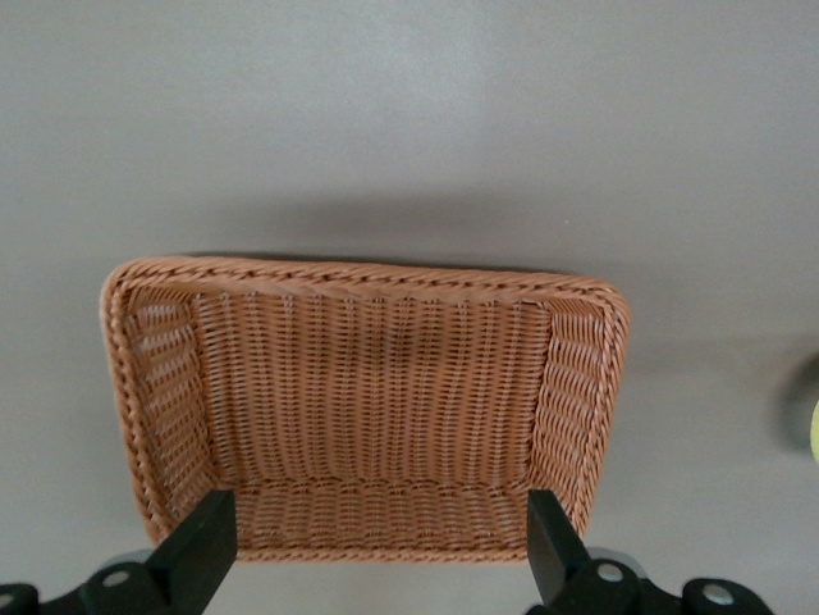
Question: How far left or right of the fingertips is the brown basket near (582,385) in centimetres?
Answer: Right by 13.6 centimeters

